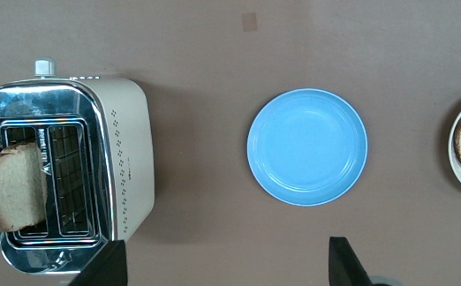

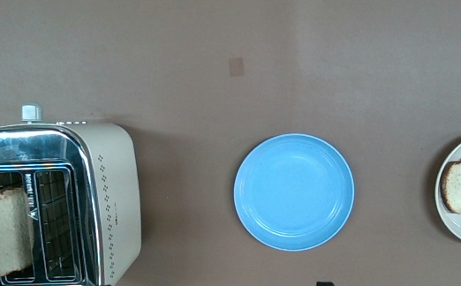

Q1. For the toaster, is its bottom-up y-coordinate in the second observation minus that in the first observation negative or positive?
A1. negative

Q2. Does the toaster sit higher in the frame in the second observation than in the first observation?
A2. no

